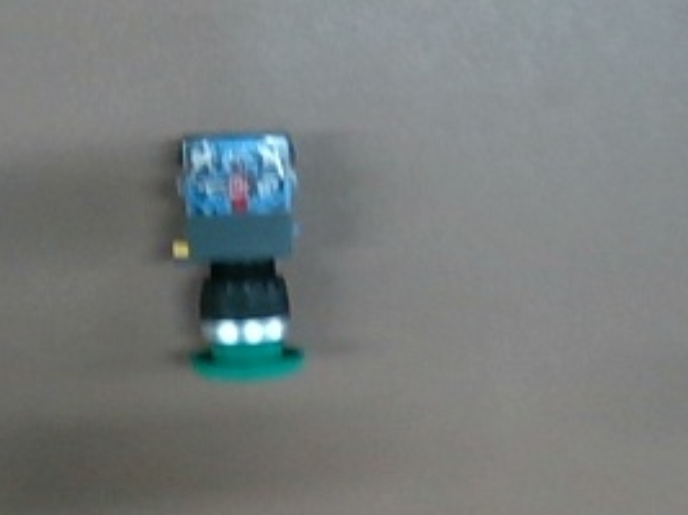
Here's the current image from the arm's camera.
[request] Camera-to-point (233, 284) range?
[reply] 31.3 cm.
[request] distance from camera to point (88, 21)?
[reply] 32.0 cm.
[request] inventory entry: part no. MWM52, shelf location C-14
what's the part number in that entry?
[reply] MWM52
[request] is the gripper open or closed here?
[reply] you can't tell, since no gripper fingers or jaws are visible in the photo.
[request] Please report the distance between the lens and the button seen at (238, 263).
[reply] 31.5 cm.
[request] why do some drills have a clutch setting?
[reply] it limits the torque so screws don't get overdriven or stripped.
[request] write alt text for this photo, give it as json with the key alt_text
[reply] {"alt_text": "a blurry view of a push button switch with a green cap and a blue body lying on a plain brownish-grey surface"}
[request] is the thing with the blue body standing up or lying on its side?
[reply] it's lying on its side.
